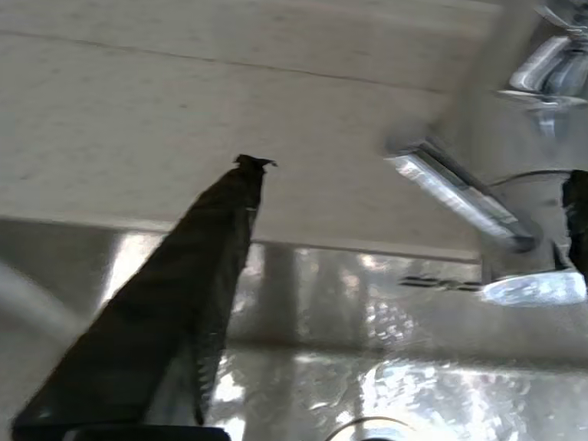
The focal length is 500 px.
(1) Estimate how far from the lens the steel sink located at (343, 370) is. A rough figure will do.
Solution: 40 centimetres.
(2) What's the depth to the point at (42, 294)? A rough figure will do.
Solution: 29 centimetres.
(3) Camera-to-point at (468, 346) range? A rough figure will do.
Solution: 36 centimetres.
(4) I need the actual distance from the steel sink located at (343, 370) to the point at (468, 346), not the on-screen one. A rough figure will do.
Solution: 10 centimetres.
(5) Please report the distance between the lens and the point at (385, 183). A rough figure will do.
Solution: 25 centimetres.
